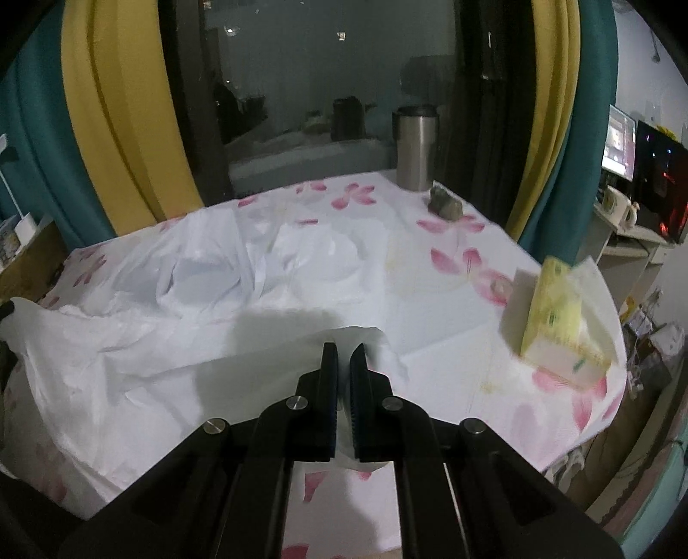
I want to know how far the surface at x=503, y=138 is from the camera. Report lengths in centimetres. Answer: About 63.3 centimetres.
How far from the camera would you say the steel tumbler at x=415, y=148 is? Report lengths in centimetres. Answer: Estimated at 41.1 centimetres.
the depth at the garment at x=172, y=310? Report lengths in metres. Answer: Roughly 0.264 metres.
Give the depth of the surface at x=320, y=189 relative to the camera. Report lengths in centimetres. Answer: About 50.3 centimetres.
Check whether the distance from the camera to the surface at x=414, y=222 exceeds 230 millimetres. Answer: yes
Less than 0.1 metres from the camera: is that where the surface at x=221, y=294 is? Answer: no
